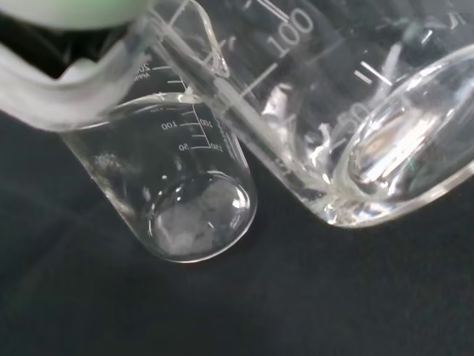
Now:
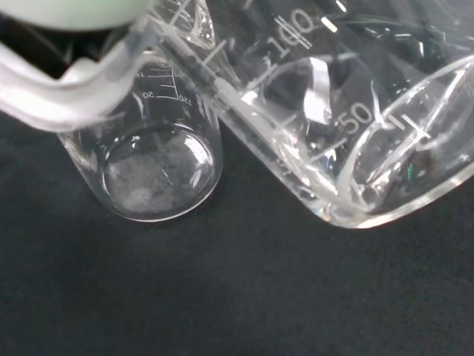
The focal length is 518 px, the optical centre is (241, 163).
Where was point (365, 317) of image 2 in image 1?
[409, 331]
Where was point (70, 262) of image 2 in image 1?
[122, 307]
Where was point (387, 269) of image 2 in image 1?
[428, 282]
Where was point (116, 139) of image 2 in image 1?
[159, 192]
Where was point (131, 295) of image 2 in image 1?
[179, 332]
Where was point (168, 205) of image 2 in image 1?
[209, 245]
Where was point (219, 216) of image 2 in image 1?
[257, 250]
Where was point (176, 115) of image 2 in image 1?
[210, 162]
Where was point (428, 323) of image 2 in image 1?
out of view
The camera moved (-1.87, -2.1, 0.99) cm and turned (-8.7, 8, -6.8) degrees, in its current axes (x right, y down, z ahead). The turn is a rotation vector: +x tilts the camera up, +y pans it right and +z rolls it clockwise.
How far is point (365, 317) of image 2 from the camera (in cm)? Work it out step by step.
Same point in image 1: (409, 331)
Lens distortion: small
Corrected for the turn = (409, 331) rotated by (8.7, -8, 6.8) degrees = (312, 257)
Disparity in y = 257 − 317 = -60 px
Pixels from centre = 257 − 163 = 94 px
Depth = (focal length × move down − pixels from centre × move ahead) ÷ disparity = (518 × (-2.1) − 94 × 0.99) ÷ (-60) = (-1087.8 − 93.06) ÷ (-60) = -1180.86 ÷ (-60) = 19.7 cm
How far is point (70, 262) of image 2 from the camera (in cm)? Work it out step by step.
Same point in image 1: (122, 307)
Lens distortion: small
Corrected for the turn = (122, 307) rotated by (8.7, -8, 6.8) degrees = (35, 210)
Disparity in y = 210 − 262 = -52 px
Pixels from centre = 210 − 163 = 47 px
Depth = (focal length × move down − pixels from centre × move ahead) ÷ disparity = (518 × (-2.1) − 47 × 0.99) ÷ (-52) = (-1087.8 − 46.53) ÷ (-52) = -1134.33 ÷ (-52) = 21.8 cm
